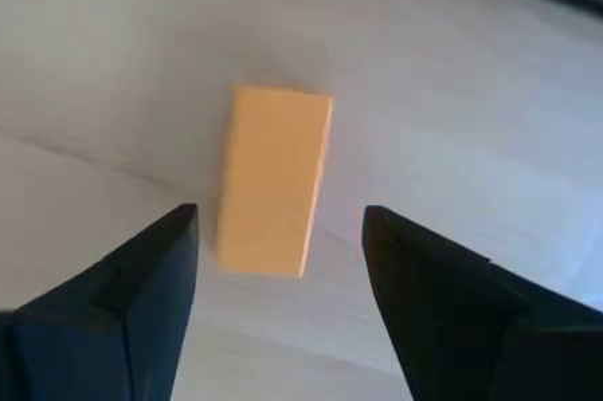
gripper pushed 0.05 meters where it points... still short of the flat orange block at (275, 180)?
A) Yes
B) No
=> B)
